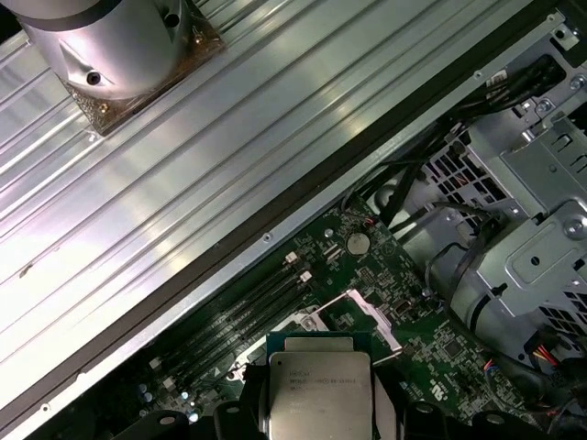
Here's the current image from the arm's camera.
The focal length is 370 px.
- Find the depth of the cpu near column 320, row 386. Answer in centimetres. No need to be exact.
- Approx. 15 centimetres.
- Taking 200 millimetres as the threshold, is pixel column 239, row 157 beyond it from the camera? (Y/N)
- Y.
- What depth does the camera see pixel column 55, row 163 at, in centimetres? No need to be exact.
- Approx. 38 centimetres.
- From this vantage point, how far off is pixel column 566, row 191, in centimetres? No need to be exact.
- Approx. 24 centimetres.
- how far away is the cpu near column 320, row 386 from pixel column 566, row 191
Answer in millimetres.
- Approx. 219 millimetres.
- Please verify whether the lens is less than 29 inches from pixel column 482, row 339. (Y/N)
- Y.
